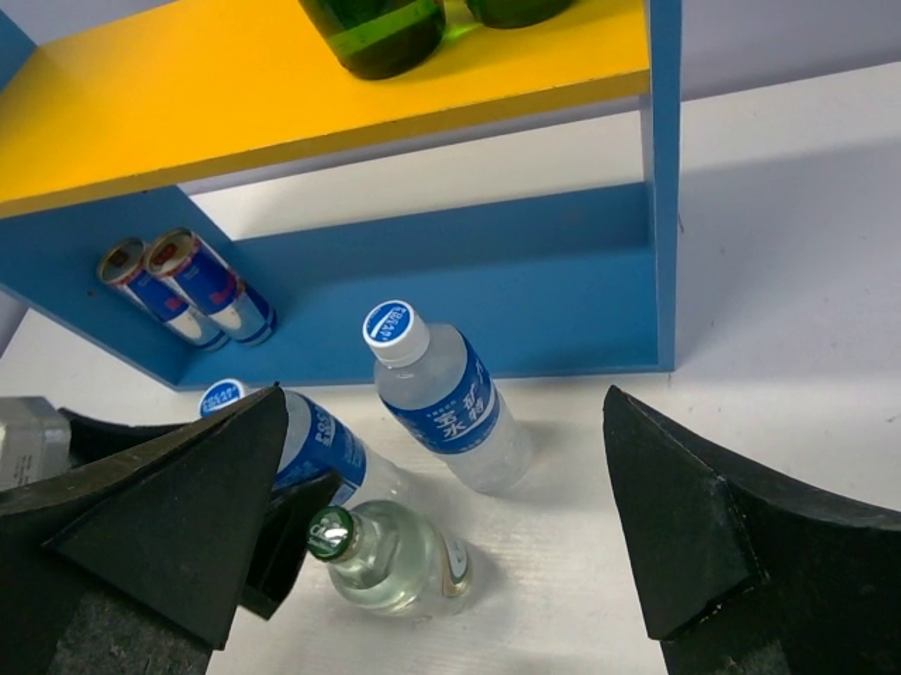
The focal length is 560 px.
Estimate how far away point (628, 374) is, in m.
0.452
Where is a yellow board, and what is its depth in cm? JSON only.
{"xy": [186, 90], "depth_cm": 33.8}
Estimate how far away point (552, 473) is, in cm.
43.1
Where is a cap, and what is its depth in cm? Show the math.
Position in the image: (396, 333)
Edges: (375, 307), (416, 361)
Span in pixels = √((416 - 375)² + (361 - 307)²) = 68 px
Real span ≈ 3.6 cm
Depth = focal length · real span / span in pixels = 560 · 3.6 / 68 = 29.6 cm
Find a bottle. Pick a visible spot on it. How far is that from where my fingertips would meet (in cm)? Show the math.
Where the fingertips would meet: at (442, 403), depth ≈ 14.9 cm
Bottle: at (432, 383), depth ≈ 30.3 cm
Ahead = object depth - fingertip depth = 30.3 - 14.9 = 15.4 cm
Right of the fingertips ≈ -1.1 cm
Down from the fingertips ≈ 0.8 cm
Straight-line distance = √(ahead² + right² + down²) = √(15.4² + (-1.1)² + 0.8²) = 15.5 cm
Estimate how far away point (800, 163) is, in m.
0.503
